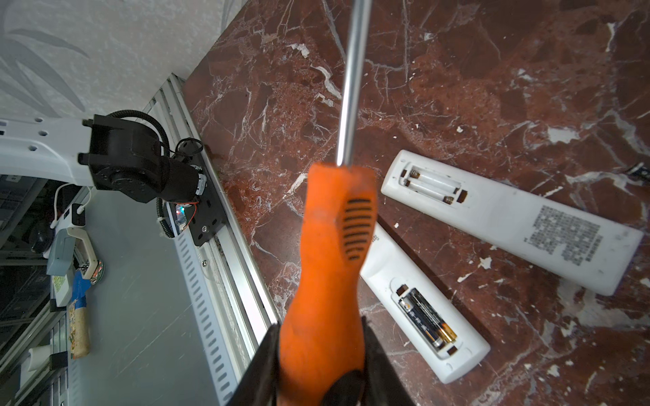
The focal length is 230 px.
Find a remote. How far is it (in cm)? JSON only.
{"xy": [382, 260], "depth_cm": 23.0}
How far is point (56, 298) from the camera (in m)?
0.531
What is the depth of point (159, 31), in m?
0.484
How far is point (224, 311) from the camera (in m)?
0.324
